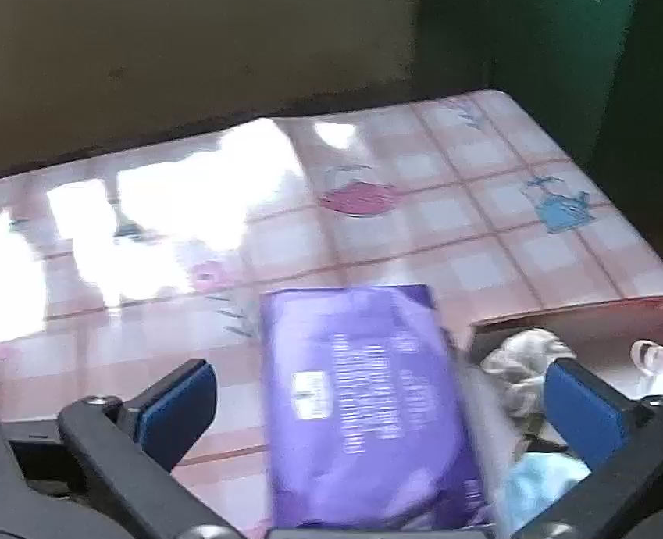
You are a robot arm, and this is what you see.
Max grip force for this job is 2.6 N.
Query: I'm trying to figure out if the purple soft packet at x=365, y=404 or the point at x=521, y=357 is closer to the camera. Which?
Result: The purple soft packet
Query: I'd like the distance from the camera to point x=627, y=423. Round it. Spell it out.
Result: Ten centimetres
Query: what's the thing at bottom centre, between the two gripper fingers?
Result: It's a purple soft packet with pale printed text on it.
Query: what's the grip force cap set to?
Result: 2.6 N
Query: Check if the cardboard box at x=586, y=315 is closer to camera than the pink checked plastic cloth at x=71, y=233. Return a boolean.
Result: True
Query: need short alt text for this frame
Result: Open gripper over a checked tablecloth
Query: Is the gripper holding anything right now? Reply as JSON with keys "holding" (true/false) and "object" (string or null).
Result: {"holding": false, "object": null}
